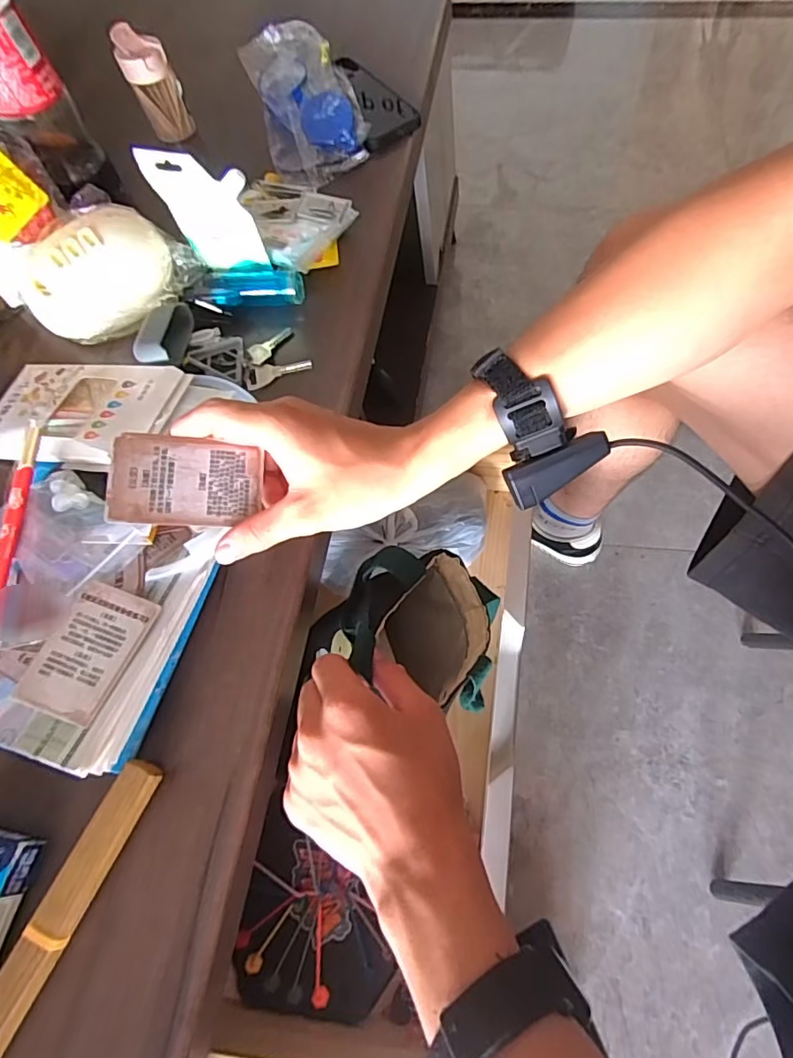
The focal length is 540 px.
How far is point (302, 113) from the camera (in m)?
0.58
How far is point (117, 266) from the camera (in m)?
0.47
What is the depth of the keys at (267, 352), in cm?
48.6
